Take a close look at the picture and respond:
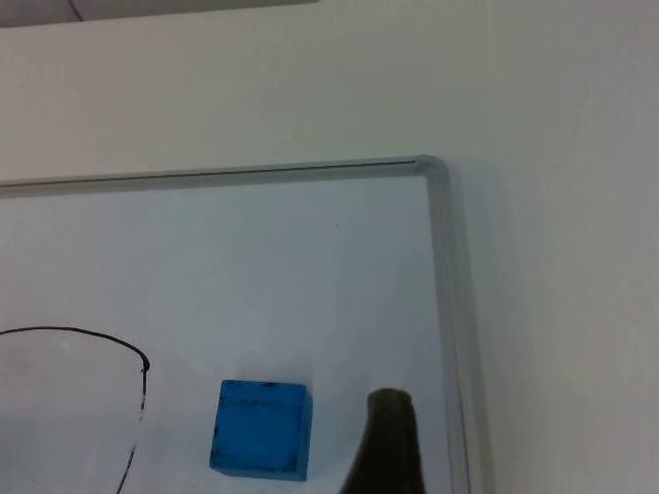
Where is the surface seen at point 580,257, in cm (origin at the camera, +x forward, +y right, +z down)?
(44.1, 17.6, -0.5)

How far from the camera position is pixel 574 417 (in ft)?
1.29

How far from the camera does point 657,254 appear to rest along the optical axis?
1.432 ft

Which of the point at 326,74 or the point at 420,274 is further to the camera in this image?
the point at 326,74

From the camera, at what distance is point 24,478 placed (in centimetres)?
41.0

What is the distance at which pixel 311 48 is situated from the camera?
55.6cm

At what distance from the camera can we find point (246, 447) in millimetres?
354

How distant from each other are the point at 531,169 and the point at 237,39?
28.5 cm

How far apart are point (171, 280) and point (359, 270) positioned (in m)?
0.14

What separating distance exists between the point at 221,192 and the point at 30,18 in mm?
312

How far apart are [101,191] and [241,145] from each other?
11.7 cm

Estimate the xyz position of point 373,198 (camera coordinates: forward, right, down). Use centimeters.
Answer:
(47.7, 3.4, -5.1)

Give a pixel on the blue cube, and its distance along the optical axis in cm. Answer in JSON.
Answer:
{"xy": [259, 428], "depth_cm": 35.8}

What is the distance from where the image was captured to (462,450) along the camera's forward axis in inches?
15.37

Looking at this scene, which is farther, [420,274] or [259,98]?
[259,98]

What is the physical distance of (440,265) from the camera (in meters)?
0.45

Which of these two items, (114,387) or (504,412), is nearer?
(504,412)

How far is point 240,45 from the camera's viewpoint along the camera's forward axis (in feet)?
1.85
